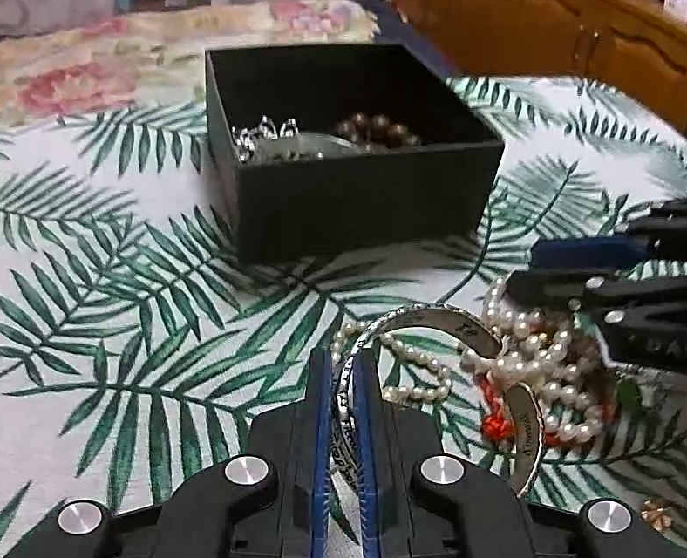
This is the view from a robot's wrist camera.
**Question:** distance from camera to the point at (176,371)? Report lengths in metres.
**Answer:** approx. 0.203 metres

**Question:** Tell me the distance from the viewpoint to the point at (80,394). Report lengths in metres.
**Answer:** approx. 0.188 metres

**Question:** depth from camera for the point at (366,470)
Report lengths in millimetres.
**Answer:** approx. 86 millimetres

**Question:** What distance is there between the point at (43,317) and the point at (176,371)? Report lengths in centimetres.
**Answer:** approx. 6.9 centimetres

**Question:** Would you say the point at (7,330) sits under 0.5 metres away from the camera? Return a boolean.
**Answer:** true

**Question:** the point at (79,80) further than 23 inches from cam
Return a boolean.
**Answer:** true

